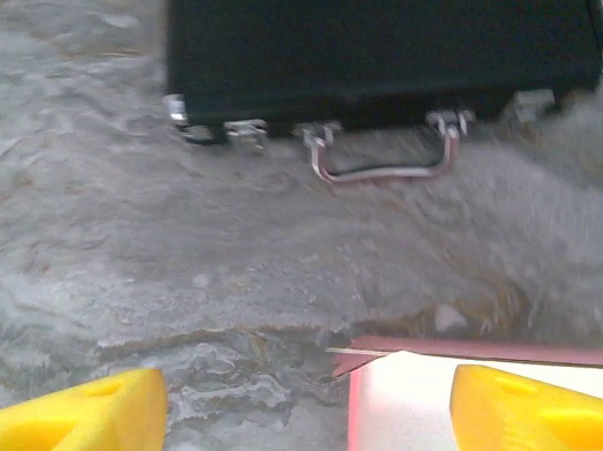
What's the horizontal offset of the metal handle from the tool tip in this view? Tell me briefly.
Probably 4.0 inches right.
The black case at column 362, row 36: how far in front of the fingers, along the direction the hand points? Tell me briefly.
10.0 inches.
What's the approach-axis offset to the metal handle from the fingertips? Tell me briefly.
Close to 9.8 inches.
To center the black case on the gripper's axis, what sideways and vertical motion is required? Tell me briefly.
Roughly 1.4 inches right and 2.1 inches up.
